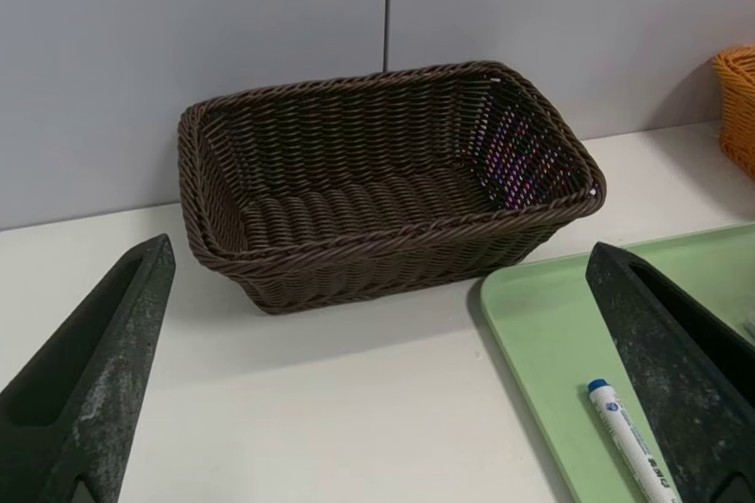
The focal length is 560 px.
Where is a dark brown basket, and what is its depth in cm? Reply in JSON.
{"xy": [377, 184], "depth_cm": 53.8}
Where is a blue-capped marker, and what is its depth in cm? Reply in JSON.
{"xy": [646, 470], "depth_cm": 33.7}
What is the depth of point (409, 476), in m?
0.36
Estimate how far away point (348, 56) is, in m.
0.47
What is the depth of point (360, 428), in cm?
38.1
